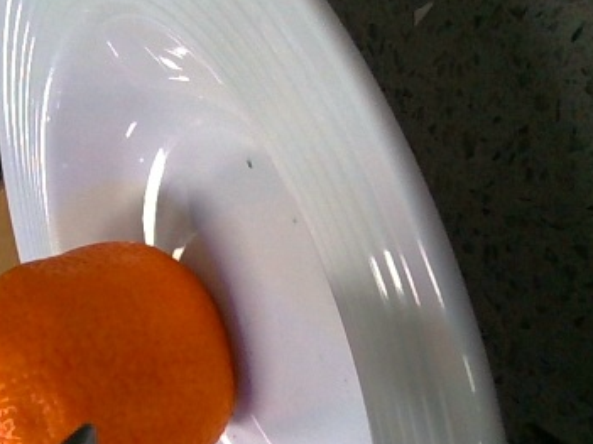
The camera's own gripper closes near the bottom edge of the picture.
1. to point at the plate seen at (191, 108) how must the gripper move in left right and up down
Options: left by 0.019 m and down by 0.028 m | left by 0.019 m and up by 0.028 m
left by 0.019 m and up by 0.028 m
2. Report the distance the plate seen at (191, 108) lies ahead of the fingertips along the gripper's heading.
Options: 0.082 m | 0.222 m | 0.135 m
0.082 m
